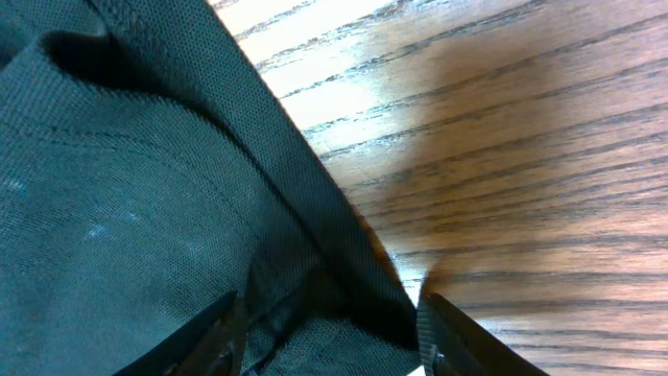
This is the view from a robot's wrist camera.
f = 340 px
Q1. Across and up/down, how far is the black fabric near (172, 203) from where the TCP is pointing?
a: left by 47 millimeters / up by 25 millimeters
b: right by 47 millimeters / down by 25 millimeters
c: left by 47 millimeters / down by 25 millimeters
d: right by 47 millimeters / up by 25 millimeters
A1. a

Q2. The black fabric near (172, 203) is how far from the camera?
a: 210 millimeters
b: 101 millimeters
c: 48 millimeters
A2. b

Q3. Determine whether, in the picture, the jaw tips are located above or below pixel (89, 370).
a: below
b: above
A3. b

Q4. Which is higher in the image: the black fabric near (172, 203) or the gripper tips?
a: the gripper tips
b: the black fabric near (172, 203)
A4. b

